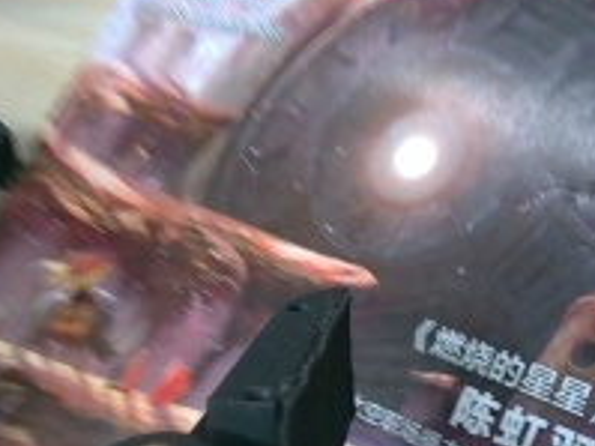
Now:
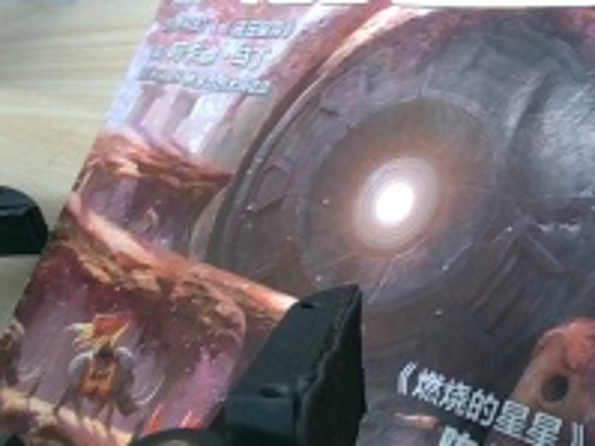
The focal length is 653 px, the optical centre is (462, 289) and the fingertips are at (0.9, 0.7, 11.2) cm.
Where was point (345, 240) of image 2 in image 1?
[360, 192]
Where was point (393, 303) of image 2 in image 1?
[411, 259]
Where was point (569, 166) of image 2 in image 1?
out of view
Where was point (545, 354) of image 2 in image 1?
[576, 321]
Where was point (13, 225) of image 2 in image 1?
out of view
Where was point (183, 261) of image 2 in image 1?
[176, 204]
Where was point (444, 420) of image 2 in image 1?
[464, 380]
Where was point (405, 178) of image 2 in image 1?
[428, 133]
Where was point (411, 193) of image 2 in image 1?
[434, 149]
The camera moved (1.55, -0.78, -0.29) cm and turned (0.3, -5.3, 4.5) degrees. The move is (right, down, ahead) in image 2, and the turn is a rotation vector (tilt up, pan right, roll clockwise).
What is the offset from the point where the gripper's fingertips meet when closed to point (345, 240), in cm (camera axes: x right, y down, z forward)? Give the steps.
Match in image 1: (360, 192)
Lens distortion: small
With the camera's turn undone = (360, 192) rotated by (-0.3, 5.3, -4.5) degrees = (414, 202)
Shift in x = 414 - 345 = 69 px
Pixels from centre = 414 - 462 = -48 px
Depth = (focal length * move right - pixels from centre * move ahead) / shift = (653 * 1.55 - (-48) * (-0.29)) / 69 = (1012.15 - 13.92) / 69 = 998.23 / 69 = 14.5 cm
Right of the camera = (x - centre x) * depth / focal length = (345 - 462) * 14.5 / 653 = -2.6 cm
Down from the camera = (y - centre y) * depth / focal length = (240 - 289) * 14.5 / 653 = -1.1 cm
From the fingertips = (right, down, depth) - fingertips = (-2.6, -1.1, 14.5) - (0.9, 0.7, 11.2) = (-3.5, -1.8, 3.3) cm
If I closed now, would that point be between the fingertips? no
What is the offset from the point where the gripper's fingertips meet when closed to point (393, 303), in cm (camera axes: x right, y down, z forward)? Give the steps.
Match in image 1: (411, 259)
Lens distortion: small
With the camera's turn undone = (411, 259) rotated by (-0.3, 5.3, -4.5) degrees = (469, 264)
Shift in x = 469 - 393 = 76 px
Pixels from centre = 469 - 462 = 7 px
Depth = (focal length * move right - pixels from centre * move ahead) / shift = (653 * 1.55 - 7 * (-0.29)) / 76 = (1012.15 - (-2.03)) / 76 = 1014.18 / 76 = 13.3 cm
Right of the camera = (x - centre x) * depth / focal length = (393 - 462) * 13.3 / 653 = -1.4 cm
Down from the camera = (y - centre y) * depth / focal length = (303 - 289) * 13.3 / 653 = 0.3 cm
From the fingertips = (right, down, depth) - fingertips = (-1.4, 0.3, 13.3) - (0.9, 0.7, 11.2) = (-2.3, -0.4, 2.1) cm
If I closed now, would that point be between the fingertips? no
